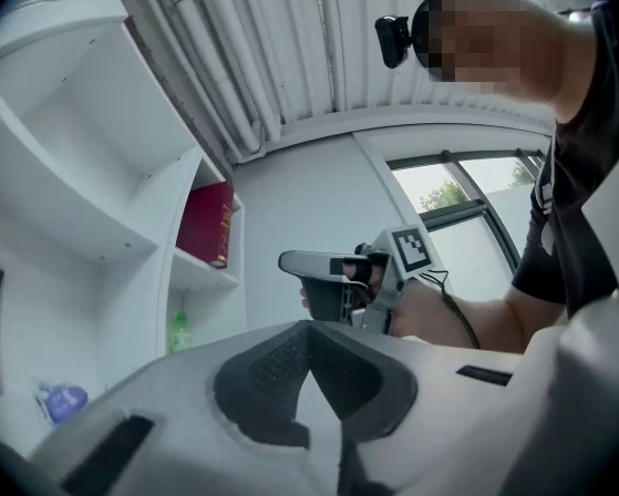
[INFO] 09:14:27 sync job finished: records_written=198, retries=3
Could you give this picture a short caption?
A person wearing a head-mounted camera holds a gripper device beside a white shelving unit.
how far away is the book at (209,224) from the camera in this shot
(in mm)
around 405 millimeters
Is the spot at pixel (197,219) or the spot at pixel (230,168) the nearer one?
the spot at pixel (197,219)
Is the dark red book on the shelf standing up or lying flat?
Standing upright
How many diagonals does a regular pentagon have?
A regular pentagon has five diagonals.
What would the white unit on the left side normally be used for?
Storing and displaying things
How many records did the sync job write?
The sync job wrote 198 records.
